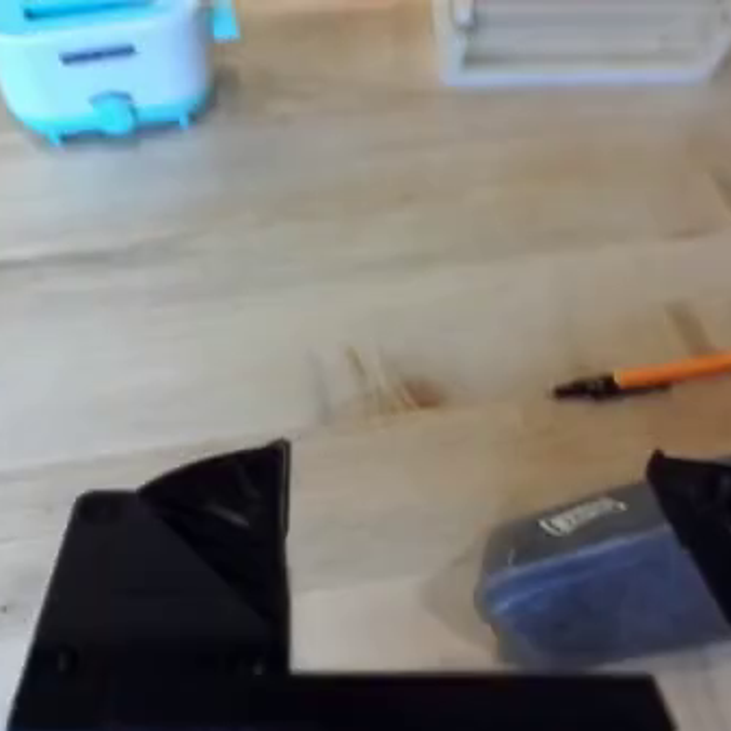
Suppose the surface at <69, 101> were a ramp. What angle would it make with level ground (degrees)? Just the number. 85
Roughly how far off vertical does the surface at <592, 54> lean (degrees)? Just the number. 72
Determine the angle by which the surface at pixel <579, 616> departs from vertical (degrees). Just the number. 30
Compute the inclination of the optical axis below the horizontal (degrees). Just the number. 62
